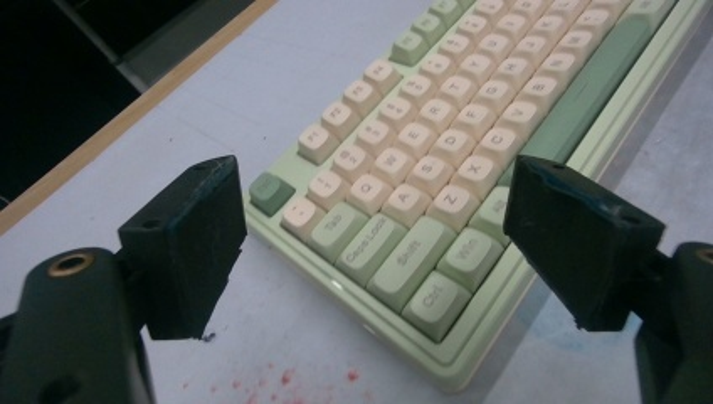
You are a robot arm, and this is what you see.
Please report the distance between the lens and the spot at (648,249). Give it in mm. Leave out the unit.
70
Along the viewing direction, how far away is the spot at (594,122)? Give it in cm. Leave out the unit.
16.9
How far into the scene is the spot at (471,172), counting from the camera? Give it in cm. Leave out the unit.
16.1
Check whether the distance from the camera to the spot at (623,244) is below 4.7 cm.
No.
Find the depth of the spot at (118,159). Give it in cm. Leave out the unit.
33.3
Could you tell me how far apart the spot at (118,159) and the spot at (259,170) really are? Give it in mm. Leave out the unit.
170
